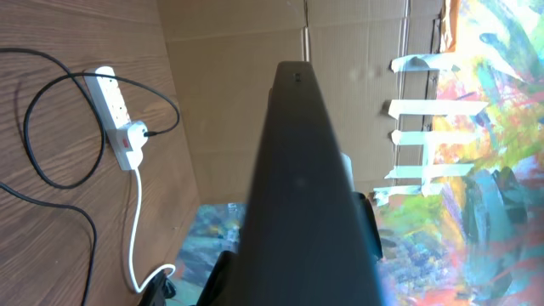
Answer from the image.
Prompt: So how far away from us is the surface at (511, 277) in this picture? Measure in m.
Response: 1.220

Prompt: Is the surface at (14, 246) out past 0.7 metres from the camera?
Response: No.

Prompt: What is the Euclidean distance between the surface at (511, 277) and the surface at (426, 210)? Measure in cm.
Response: 56.6

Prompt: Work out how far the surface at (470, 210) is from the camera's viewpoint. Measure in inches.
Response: 43.3

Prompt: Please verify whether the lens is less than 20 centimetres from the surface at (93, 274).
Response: No.

